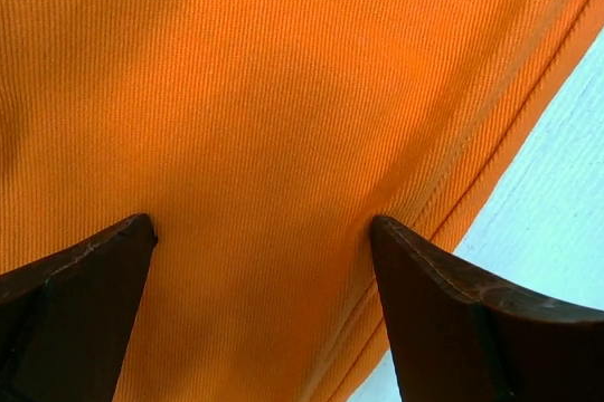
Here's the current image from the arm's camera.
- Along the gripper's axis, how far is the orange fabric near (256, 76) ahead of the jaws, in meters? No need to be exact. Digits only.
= 0.03
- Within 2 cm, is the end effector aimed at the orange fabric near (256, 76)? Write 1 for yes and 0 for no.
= 0
